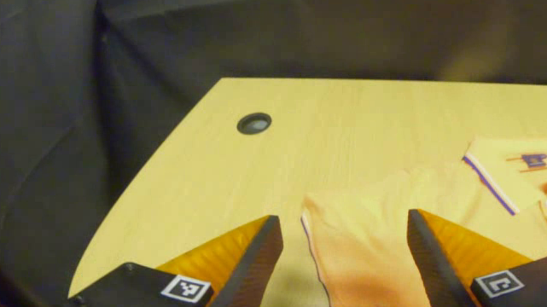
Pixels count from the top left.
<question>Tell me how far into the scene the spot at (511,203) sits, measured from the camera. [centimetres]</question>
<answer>approximately 21.3 centimetres</answer>
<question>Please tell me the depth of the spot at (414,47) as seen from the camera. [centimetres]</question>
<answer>approximately 39.8 centimetres</answer>
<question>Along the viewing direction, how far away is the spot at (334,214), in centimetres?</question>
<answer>approximately 28.1 centimetres</answer>
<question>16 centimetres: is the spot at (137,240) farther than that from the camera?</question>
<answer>yes</answer>
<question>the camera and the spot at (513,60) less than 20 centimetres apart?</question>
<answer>no</answer>
